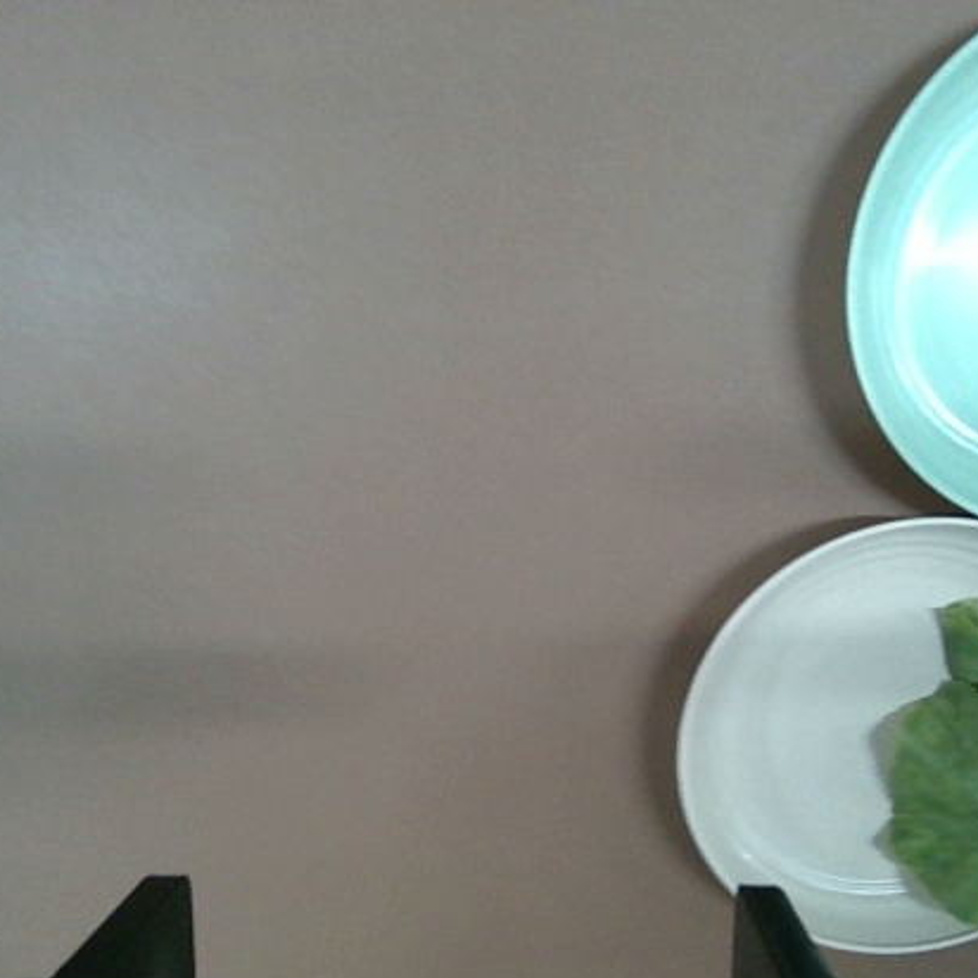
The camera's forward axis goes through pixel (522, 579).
Starting at the gripper's fingertips, how far do you go along each camera axis (x forward, y left, z up) to get to the lettuce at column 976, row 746? Answer in inches as x, y, z. (8.8, -8.0, -0.3)
